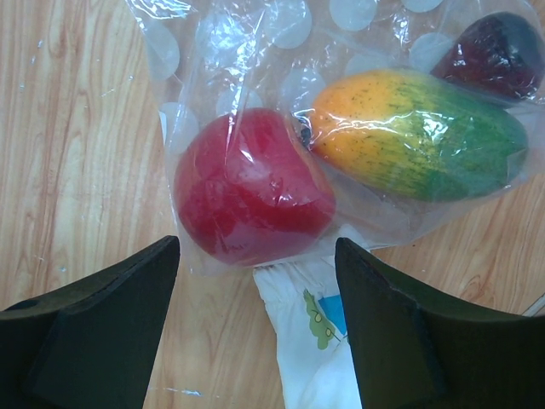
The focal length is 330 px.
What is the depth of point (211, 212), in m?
0.143
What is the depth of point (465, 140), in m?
0.155
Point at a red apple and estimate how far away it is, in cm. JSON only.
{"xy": [254, 199], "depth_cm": 14.0}
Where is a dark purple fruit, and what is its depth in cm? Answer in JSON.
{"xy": [496, 57], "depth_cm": 16.9}
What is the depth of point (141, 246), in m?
0.216
